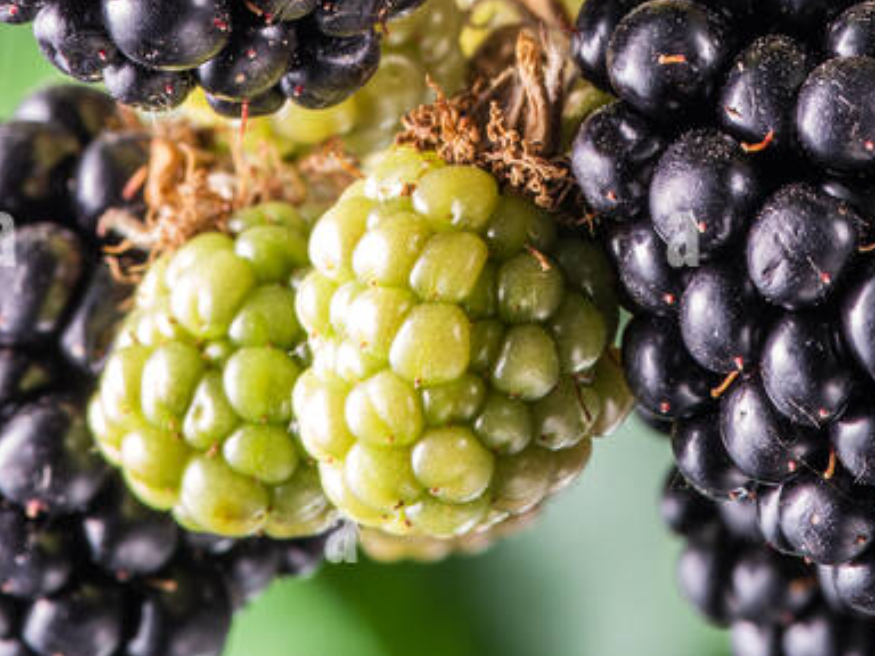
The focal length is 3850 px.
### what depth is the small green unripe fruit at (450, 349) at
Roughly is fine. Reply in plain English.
From where the picture was taken, the small green unripe fruit at (450, 349) is about 0.13 meters away.

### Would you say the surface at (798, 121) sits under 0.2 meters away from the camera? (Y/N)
Y

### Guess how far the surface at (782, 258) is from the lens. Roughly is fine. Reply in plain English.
Relative to the camera, the surface at (782, 258) sits at a depth of 0.13 meters.

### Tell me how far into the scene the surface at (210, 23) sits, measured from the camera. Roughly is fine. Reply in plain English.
The estimated depth of the surface at (210, 23) from the camera is 0.13 meters.

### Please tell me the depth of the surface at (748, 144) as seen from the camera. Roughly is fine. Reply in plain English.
From where the picture was taken, the surface at (748, 144) is about 0.13 meters away.

